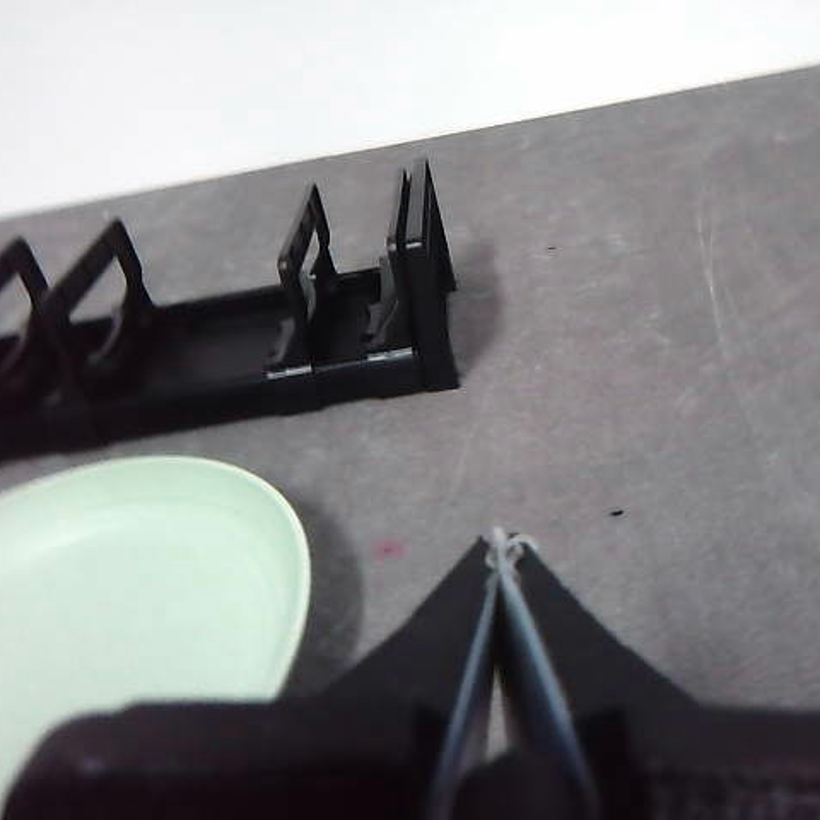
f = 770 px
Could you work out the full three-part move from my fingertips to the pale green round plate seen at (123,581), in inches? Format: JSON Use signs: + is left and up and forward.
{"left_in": 6, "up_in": -4, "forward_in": 6}

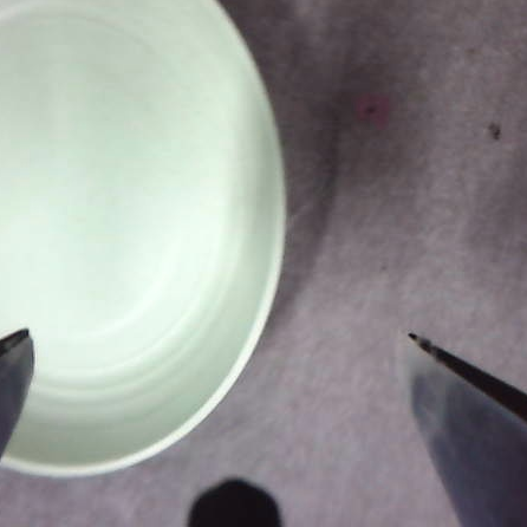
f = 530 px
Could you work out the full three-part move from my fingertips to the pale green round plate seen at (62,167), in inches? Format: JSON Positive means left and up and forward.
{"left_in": 3, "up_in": 1, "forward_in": 4}

